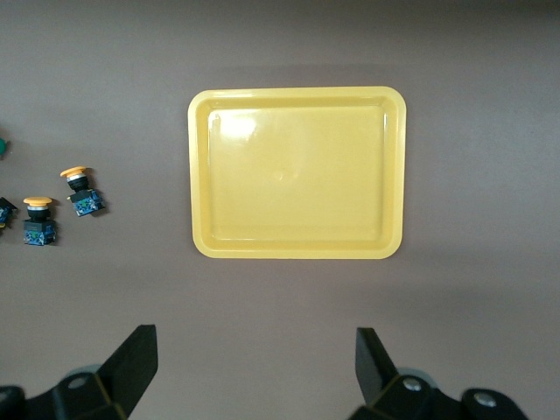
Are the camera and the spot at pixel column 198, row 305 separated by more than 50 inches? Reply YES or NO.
NO
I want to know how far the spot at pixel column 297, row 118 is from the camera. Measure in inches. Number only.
21.3
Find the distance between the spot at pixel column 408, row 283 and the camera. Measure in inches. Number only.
22.1
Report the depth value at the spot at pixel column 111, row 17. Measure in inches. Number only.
21.4
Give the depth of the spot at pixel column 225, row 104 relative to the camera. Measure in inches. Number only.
21.2
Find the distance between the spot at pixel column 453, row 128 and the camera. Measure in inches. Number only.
20.8
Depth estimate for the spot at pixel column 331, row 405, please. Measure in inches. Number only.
23.5
